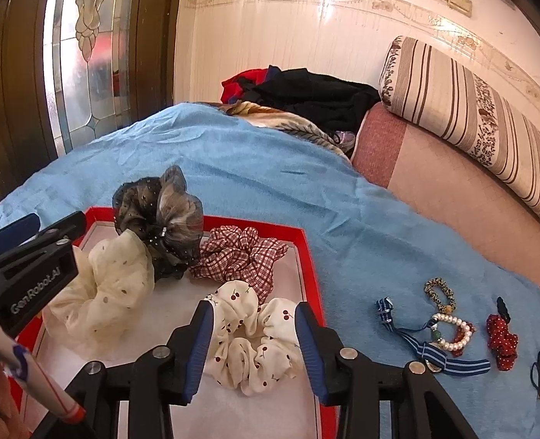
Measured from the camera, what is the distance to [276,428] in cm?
12.5

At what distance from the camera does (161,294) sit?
0.642ft

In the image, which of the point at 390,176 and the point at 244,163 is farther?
the point at 390,176

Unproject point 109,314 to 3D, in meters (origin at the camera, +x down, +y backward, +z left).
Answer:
(0.066, -0.131, 0.116)

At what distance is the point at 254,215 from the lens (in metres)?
0.324

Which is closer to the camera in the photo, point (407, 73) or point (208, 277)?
point (208, 277)

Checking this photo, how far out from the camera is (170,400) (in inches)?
2.14

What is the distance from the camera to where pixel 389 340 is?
0.208 m

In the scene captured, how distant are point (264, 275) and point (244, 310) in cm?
4.1

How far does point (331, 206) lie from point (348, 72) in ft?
1.948

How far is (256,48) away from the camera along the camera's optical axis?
766mm

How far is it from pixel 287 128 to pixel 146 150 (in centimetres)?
33.3

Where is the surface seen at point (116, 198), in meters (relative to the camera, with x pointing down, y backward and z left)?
(-0.022, -0.176, 0.134)

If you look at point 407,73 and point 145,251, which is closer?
point 145,251

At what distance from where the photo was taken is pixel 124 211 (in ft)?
0.584

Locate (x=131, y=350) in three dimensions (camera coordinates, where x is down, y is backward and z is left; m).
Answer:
(0.104, -0.147, 0.112)

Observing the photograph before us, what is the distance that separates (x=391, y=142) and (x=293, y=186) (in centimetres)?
28.6

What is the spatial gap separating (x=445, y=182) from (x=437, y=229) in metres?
0.121

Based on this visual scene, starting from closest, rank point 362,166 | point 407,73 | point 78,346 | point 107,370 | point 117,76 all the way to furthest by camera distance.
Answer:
point 107,370 < point 78,346 < point 407,73 < point 362,166 < point 117,76

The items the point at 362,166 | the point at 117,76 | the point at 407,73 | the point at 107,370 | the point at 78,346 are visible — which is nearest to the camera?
the point at 107,370

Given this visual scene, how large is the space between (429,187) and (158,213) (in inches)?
21.47

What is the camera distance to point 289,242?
0.278 m

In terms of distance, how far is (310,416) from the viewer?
0.447ft
